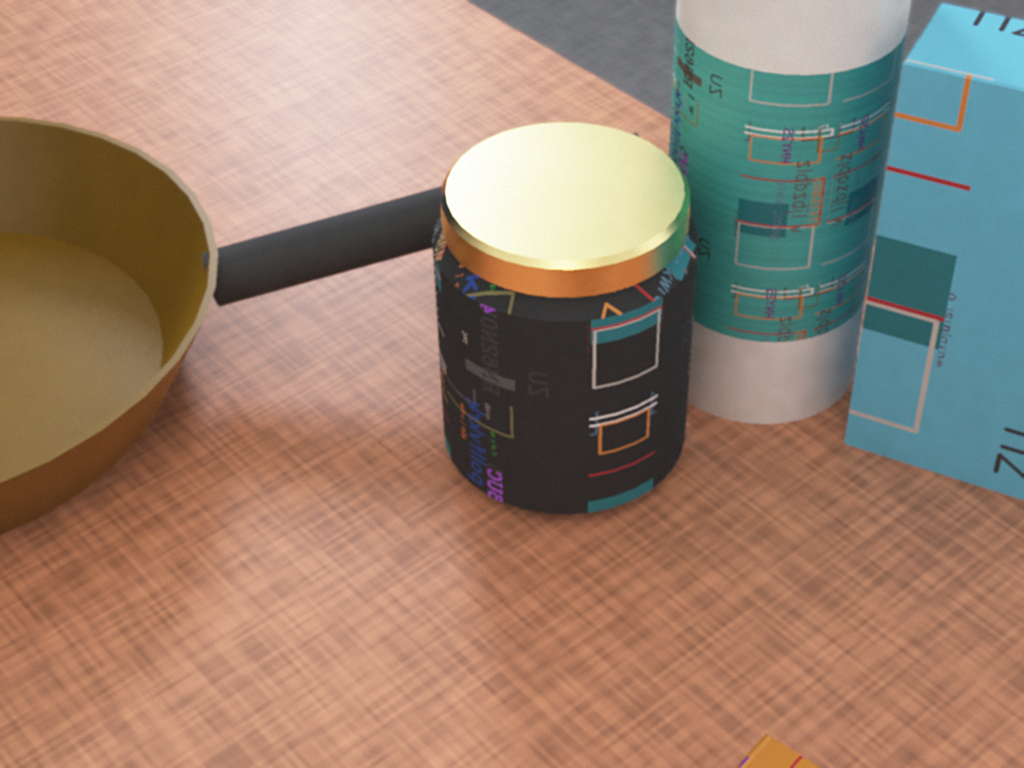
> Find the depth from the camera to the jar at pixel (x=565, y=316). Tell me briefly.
I'd estimate 533 mm.
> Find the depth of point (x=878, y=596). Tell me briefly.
I'd estimate 567 mm.
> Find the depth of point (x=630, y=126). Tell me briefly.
I'd estimate 784 mm.
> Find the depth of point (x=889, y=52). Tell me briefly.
I'd estimate 541 mm.
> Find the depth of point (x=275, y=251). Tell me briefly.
I'd estimate 639 mm.
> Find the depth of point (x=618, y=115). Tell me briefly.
I'd estimate 791 mm.
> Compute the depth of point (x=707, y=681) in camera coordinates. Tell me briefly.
Estimated at 542 mm.
